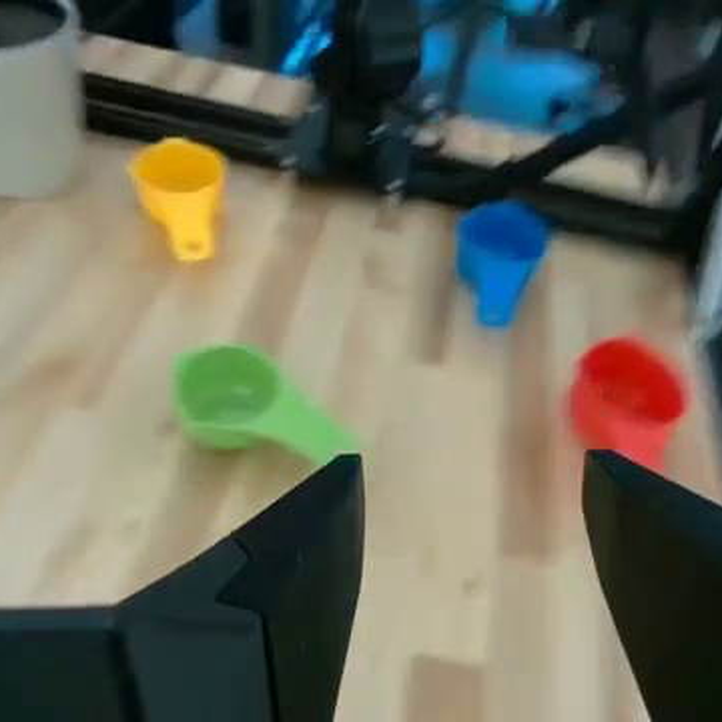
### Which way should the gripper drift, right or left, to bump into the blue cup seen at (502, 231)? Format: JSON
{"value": "right"}

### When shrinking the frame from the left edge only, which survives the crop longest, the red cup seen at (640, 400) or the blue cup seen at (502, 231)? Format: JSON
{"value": "the red cup"}

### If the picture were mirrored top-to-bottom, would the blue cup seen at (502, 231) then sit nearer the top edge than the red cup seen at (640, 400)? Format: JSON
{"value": "no"}

